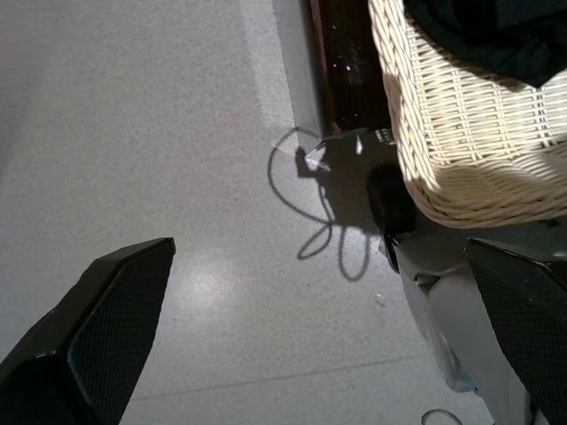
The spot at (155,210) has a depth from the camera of twenty-four inches.
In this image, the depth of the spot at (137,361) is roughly three inches.
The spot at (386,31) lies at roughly nine inches from the camera.
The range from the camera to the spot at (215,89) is twenty-two inches.
